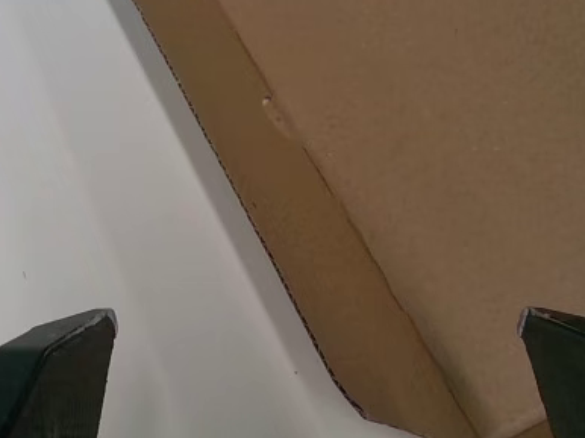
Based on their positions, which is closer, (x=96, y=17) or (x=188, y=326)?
(x=188, y=326)

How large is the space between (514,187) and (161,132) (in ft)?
0.376

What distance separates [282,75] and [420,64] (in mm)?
39

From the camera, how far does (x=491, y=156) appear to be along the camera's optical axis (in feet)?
0.492

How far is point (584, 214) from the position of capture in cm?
14.0

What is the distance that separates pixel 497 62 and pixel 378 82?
32 millimetres

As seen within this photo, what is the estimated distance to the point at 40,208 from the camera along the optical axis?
197 mm

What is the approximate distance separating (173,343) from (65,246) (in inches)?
2.04

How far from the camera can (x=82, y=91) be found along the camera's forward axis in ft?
0.702

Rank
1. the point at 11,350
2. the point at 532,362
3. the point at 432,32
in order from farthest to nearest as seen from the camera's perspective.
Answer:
1. the point at 432,32
2. the point at 532,362
3. the point at 11,350

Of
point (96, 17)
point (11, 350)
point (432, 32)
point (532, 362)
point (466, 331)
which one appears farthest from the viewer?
point (96, 17)

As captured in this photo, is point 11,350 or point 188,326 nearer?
point 11,350

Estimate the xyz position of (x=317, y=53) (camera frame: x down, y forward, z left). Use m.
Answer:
(-0.047, 0.177, -0.007)

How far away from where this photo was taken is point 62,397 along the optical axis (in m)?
0.073

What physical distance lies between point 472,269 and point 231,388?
71mm

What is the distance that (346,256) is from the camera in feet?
0.493

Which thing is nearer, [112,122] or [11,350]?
[11,350]

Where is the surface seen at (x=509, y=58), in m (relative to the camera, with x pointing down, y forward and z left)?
(-0.042, 0.164, -0.057)

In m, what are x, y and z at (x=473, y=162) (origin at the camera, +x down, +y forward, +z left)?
(-0.014, 0.150, -0.044)

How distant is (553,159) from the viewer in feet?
0.485

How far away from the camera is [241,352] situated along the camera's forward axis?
0.164 m

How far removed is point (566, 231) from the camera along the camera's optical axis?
139mm

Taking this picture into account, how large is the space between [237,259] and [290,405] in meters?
0.046
